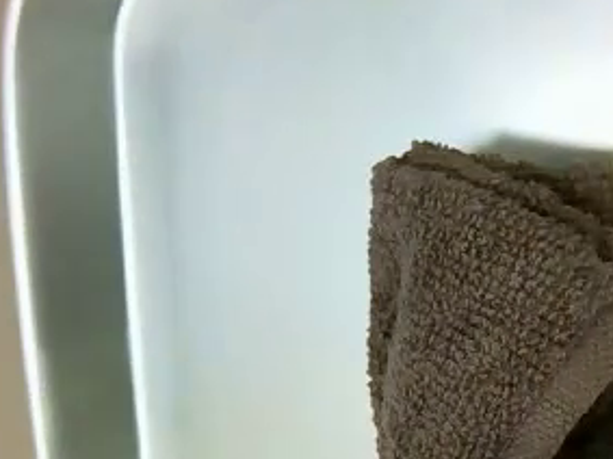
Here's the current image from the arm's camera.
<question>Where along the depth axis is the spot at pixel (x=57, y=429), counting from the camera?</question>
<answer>approx. 0.199 m</answer>
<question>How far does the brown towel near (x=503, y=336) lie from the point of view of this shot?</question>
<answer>approx. 0.118 m</answer>
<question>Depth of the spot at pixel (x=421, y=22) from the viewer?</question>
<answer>approx. 0.156 m</answer>
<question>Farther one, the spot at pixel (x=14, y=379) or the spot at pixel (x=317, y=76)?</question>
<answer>the spot at pixel (x=14, y=379)</answer>
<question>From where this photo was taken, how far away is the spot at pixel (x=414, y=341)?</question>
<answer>approx. 0.127 m</answer>
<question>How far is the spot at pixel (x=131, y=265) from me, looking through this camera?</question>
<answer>approx. 0.206 m</answer>
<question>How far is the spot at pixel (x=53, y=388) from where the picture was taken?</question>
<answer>approx. 0.197 m</answer>
